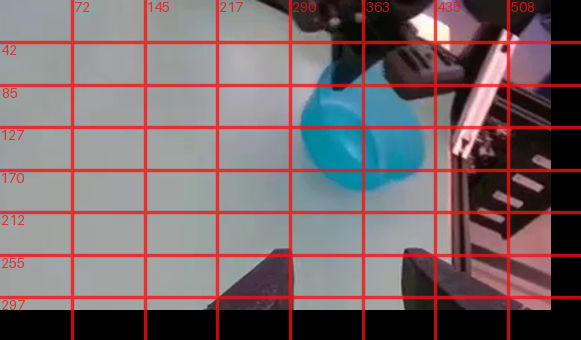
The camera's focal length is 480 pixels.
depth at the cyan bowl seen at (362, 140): 444 mm.
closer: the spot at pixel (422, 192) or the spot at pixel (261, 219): The spot at pixel (261, 219).
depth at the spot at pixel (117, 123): 427 mm.
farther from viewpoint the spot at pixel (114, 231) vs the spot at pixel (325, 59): The spot at pixel (325, 59).
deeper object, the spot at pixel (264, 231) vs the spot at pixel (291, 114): The spot at pixel (291, 114).
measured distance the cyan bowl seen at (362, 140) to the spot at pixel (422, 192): 99 mm.
